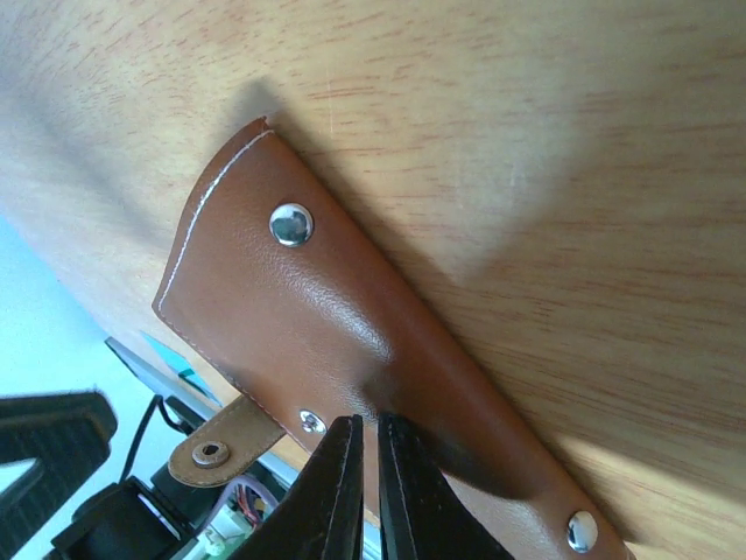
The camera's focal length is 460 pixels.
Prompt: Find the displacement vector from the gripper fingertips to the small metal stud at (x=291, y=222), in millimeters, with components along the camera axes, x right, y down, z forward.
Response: (-13, -42, -23)

